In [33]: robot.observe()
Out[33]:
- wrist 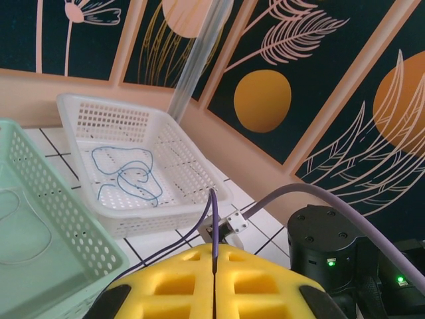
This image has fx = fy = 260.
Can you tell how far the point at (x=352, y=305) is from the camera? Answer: 236 mm
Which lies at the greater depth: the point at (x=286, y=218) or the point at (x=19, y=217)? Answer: The point at (x=286, y=218)
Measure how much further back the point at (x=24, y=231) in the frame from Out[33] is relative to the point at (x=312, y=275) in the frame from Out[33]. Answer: 154 mm
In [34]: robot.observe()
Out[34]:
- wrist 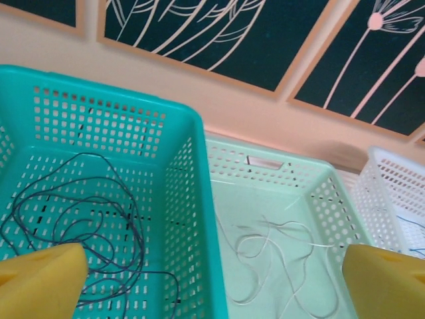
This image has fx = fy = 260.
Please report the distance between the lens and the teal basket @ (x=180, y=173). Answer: 349 mm
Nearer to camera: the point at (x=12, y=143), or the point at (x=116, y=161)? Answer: The point at (x=12, y=143)
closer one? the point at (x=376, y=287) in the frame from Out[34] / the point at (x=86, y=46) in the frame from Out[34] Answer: The point at (x=376, y=287) in the frame from Out[34]
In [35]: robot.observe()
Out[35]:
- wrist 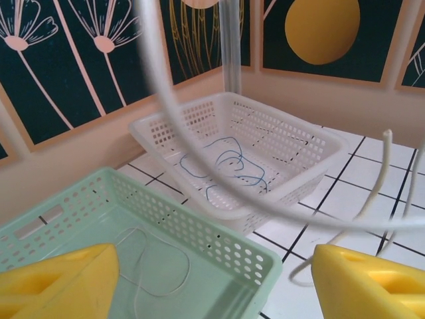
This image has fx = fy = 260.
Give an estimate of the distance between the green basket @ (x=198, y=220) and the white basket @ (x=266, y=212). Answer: 105 mm
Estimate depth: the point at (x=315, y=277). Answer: 93 mm
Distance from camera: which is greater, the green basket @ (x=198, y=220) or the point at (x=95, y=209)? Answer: The point at (x=95, y=209)
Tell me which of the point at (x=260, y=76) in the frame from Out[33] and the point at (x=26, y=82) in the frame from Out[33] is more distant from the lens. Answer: The point at (x=260, y=76) in the frame from Out[33]
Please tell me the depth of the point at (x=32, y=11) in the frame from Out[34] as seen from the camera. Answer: 382 mm
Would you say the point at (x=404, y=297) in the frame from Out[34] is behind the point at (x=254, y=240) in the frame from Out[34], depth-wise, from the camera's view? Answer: No
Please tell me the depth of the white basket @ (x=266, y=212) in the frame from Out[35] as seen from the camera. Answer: 381 mm
